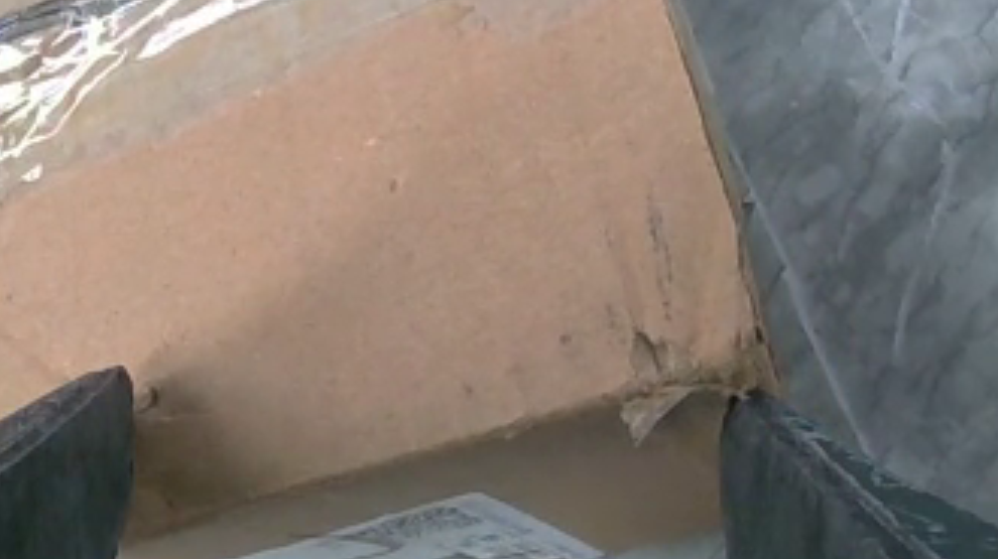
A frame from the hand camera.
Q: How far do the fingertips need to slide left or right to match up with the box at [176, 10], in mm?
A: left 37 mm
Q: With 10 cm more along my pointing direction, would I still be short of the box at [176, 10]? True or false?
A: false
